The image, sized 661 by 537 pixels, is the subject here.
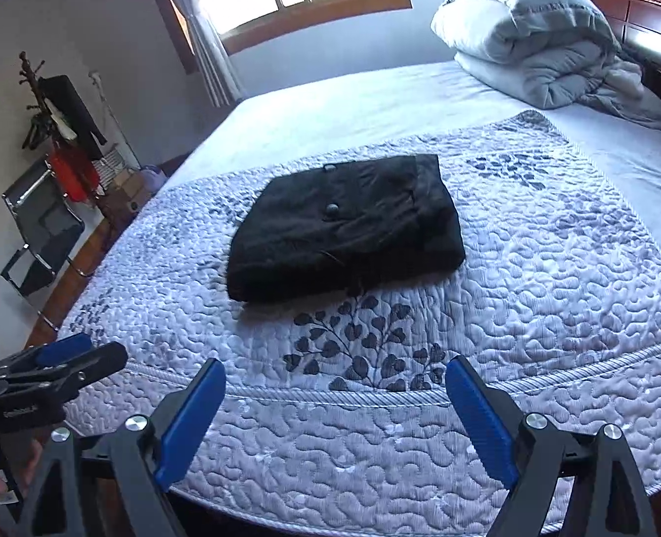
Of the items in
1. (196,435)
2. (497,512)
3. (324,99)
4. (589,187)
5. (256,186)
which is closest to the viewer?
(196,435)

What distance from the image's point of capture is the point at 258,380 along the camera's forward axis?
34.7 cm

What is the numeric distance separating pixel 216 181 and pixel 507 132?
80.6cm

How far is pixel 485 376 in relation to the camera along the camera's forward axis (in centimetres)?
27.5

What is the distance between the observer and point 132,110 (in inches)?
77.01

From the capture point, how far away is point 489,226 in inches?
15.85

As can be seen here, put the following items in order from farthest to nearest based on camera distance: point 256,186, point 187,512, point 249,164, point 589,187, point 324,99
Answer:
point 324,99, point 249,164, point 256,186, point 589,187, point 187,512

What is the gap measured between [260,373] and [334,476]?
158 mm

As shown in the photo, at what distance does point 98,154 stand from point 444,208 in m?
2.29

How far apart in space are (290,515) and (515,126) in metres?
0.87

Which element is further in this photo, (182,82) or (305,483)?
(182,82)

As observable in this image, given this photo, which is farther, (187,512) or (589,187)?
(589,187)

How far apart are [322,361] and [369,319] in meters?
0.08

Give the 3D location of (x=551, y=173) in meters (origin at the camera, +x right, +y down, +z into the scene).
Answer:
(0.424, -0.186, 0.448)

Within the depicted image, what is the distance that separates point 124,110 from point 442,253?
2.87 meters

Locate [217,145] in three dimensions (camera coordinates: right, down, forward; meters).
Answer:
(-0.456, -0.498, 1.095)

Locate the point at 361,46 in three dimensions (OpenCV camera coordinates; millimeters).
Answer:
(198, -1489, 1628)

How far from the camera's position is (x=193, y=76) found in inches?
72.16

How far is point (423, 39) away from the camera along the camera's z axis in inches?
59.58

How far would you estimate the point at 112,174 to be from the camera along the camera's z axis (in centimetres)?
195.9

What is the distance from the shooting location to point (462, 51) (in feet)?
3.06

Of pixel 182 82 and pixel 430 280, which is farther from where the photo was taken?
pixel 182 82

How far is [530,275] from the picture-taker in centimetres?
32.5
